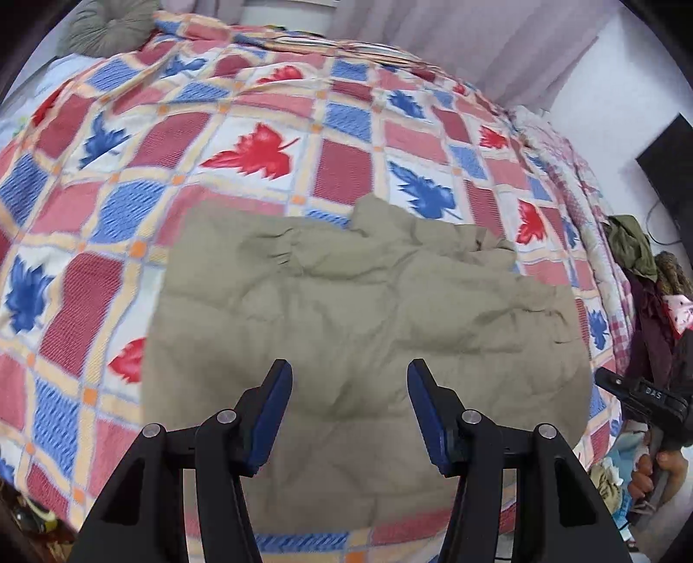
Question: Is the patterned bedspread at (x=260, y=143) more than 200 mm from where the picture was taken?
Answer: Yes

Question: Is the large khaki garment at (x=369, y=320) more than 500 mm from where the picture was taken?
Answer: No

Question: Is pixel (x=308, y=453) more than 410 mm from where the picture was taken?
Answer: No

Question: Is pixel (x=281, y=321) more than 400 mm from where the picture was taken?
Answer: No

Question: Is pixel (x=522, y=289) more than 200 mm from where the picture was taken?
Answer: Yes

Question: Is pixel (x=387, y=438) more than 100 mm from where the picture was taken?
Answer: Yes

